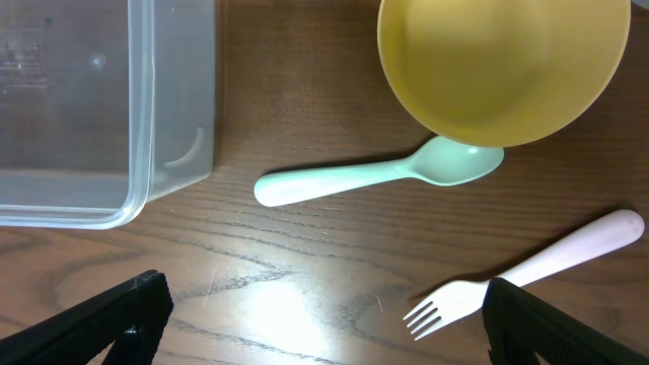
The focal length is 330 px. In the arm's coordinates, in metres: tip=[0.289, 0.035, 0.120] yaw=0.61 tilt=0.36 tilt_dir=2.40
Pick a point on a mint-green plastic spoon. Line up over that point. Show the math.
Mint-green plastic spoon: at (447, 163)
Going straight down, the gripper lands at: (338, 217)
Error right in the image ≈ 0.069 m
Error up in the image ≈ 0.037 m
Image right, in the arm's axes = (cos(yaw), sin(yaw)) = (cos(0.61), sin(0.61)) = (0.820, 0.573)
Image up, in the arm's axes = (-sin(yaw), cos(yaw)) = (-0.573, 0.820)
Move = error right × image right + error up × image up = 0.069 × (0.820, 0.573) + 0.037 × (-0.573, 0.820) = (0.035, 0.070) m
New position = tip + move = (0.289, 0.035) + (0.035, 0.070) = (0.324, 0.105) m
Length of the move = √(0.035² + 0.070²) = 0.078 m
Lined up to begin with (within 0.02 m)? 0.078 ≥ 0.02, so no
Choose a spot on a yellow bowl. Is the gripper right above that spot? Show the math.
Yellow bowl: at (499, 65)
Going straight down, the gripper lands at: (338, 217)
Error right in the image ≈ 0.100 m
Error up in the image ≈ 0.099 m
Image right, in the arm's axes = (cos(yaw), sin(yaw)) = (cos(0.61), sin(0.61)) = (0.820, 0.573)
Image up, in the arm's axes = (-sin(yaw), cos(yaw)) = (-0.573, 0.820)
Move = error right × image right + error up × image up = 0.100 × (0.820, 0.573) + 0.099 × (-0.573, 0.820) = (0.025, 0.138) m
New position = tip + move = (0.289, 0.035) + (0.025, 0.138) = (0.314, 0.173) m
Length of the move = √(0.025² + 0.138²) = 0.140 m
Lined up (within 0.02 m)? 0.140 ≥ 0.02, so no
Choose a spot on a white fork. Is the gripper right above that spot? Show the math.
White fork: at (614, 231)
Going straight down, the gripper lands at: (338, 217)
Error right in the image ≈ 0.172 m
Error up in the image ≈ -0.005 m
Image right, in the arm's axes = (cos(yaw), sin(yaw)) = (cos(0.61), sin(0.61)) = (0.820, 0.573)
Image up, in the arm's axes = (-sin(yaw), cos(yaw)) = (-0.573, 0.820)
Move = error right × image right + error up × image up = 0.172 × (0.820, 0.573) + (-0.005) × (-0.573, 0.820) = (0.144, 0.094) m
New position = tip + move = (0.289, 0.035) + (0.144, 0.094) = (0.433, 0.129) m
Length of the move = √(0.144² + 0.094²) = 0.172 m
Lined up (within 0.02 m)? 0.172 ≥ 0.02, so no
